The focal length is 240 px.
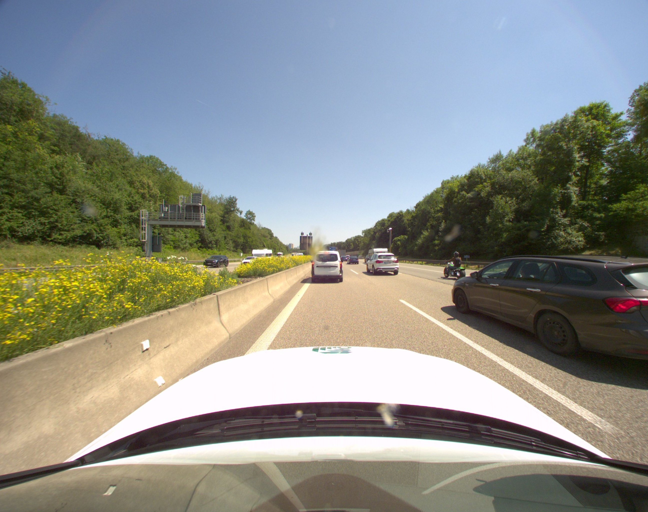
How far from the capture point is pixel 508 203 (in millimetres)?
30326

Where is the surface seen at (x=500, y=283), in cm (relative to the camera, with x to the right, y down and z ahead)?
(348, 58, 490)

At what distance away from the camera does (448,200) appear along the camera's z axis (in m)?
50.6

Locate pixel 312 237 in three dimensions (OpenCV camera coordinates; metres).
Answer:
(-2.39, -2.49, 35.02)

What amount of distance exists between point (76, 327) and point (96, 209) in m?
41.7

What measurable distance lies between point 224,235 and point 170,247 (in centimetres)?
3234

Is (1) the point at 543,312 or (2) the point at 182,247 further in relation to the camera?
(2) the point at 182,247

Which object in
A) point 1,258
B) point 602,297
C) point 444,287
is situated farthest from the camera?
point 1,258

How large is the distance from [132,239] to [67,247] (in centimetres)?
1048

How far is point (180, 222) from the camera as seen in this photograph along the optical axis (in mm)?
34860

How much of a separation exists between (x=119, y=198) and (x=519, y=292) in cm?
4978

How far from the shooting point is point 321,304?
750cm

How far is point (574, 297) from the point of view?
11.2ft

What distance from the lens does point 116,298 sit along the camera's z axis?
248 centimetres

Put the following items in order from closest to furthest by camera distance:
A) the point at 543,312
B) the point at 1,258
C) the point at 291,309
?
1. the point at 543,312
2. the point at 291,309
3. the point at 1,258

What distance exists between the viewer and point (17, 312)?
1.81 metres

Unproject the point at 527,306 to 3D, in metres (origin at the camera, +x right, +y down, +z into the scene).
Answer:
(3.41, 0.87, 4.15)

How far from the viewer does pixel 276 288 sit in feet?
29.9

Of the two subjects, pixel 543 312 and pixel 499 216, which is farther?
pixel 499 216

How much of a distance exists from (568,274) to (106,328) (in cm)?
704

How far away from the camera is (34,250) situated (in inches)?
975

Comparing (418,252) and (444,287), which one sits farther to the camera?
(418,252)

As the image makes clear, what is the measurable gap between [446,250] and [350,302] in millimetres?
41665
